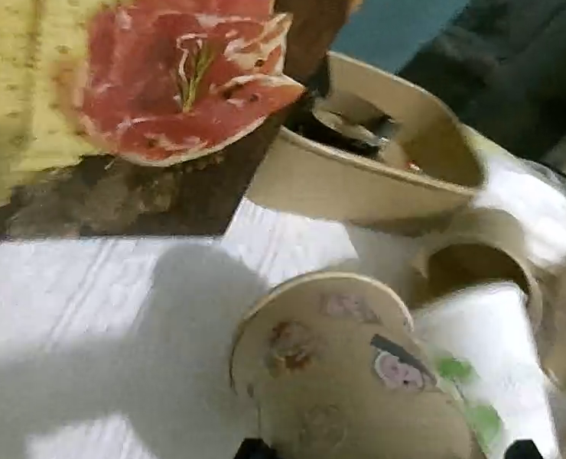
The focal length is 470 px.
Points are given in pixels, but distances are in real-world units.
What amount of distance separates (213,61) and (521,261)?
183 mm

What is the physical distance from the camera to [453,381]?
188 mm

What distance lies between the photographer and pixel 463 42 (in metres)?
1.096

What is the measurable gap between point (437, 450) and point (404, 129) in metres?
0.302

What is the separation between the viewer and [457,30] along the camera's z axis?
109.4 cm

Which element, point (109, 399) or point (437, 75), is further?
point (437, 75)

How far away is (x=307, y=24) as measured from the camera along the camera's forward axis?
0.553 ft

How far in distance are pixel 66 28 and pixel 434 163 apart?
27.8 centimetres

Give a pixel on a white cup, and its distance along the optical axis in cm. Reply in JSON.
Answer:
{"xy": [483, 341], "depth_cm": 18.7}

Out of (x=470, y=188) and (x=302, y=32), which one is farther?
(x=470, y=188)

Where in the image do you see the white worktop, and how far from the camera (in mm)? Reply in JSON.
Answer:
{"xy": [9, 387], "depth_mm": 153}

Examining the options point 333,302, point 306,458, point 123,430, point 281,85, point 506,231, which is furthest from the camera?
point 506,231

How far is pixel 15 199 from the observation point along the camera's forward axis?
0.604 feet

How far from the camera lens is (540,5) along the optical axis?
934mm

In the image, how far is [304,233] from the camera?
0.893ft

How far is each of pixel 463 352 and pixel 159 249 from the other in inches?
5.95

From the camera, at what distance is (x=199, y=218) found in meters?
0.232

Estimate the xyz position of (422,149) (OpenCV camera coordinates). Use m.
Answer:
(0.105, -0.065, 0.351)

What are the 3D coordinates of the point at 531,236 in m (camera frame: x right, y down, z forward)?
(0.186, 0.000, 0.320)
